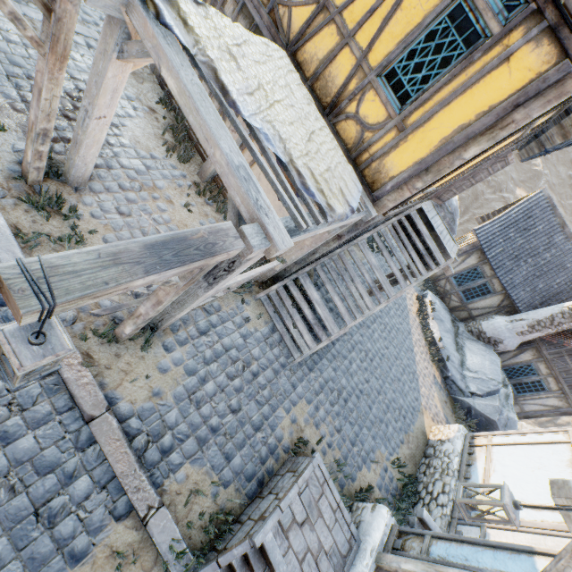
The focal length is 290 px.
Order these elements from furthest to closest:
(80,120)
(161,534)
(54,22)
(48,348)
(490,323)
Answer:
(490,323), (80,120), (161,534), (54,22), (48,348)

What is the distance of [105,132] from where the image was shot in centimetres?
404

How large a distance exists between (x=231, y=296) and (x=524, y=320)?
13788 mm

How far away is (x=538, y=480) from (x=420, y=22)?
914 centimetres

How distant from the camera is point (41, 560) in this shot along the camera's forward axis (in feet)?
9.63

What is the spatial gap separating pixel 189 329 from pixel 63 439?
7.16 feet

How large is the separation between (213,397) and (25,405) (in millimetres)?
2413

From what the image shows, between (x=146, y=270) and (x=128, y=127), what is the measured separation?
580cm

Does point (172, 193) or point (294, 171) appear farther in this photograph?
point (172, 193)

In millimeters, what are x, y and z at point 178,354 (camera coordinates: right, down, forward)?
(-1789, 1136, 4750)

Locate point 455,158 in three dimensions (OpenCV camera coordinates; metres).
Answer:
(2.55, -1.92, 4.31)

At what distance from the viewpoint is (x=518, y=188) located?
5334cm

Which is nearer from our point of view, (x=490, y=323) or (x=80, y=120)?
(x=80, y=120)

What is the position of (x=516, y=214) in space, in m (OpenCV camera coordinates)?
(10.85, -3.35, 13.48)

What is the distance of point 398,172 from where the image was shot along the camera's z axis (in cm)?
477

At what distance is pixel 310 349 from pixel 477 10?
6.07 metres

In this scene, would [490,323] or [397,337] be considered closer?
[397,337]

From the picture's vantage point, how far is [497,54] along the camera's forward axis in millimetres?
3713

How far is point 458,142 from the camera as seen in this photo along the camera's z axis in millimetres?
4176

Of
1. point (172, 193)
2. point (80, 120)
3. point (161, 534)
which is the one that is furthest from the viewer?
point (172, 193)

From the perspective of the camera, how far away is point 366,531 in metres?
4.95

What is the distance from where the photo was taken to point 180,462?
13.6ft

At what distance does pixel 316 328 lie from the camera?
6.67 m
